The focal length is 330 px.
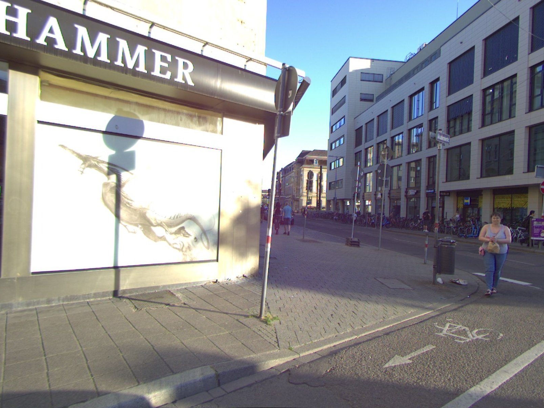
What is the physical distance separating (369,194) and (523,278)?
164ft

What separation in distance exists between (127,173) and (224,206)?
5.78 ft

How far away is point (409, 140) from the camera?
46181 mm

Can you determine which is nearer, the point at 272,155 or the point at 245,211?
the point at 272,155

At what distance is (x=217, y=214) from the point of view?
6.04 m

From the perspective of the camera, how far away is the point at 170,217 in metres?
5.54

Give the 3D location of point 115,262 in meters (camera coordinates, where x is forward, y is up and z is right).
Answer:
(5.00, -0.85, -2.35)

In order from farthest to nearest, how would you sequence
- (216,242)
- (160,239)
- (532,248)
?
(532,248) > (216,242) > (160,239)

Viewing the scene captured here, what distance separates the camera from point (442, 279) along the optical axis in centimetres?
773

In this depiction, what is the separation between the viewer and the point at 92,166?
479cm

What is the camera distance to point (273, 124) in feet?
14.8

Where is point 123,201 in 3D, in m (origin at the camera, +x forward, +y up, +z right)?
(5.04, 0.03, -2.25)

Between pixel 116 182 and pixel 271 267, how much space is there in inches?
150

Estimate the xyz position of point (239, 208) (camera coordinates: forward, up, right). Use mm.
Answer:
(6340, -81, -623)

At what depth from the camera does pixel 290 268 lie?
7662 mm

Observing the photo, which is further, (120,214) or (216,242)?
(216,242)

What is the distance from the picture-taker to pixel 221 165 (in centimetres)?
610

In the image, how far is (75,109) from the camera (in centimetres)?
461

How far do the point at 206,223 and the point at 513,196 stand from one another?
101ft

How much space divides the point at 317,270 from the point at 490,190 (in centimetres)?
3006

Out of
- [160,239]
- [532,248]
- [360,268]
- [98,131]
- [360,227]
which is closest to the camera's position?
[98,131]

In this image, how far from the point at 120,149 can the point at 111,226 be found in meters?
1.13

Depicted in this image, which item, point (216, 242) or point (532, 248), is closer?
point (216, 242)
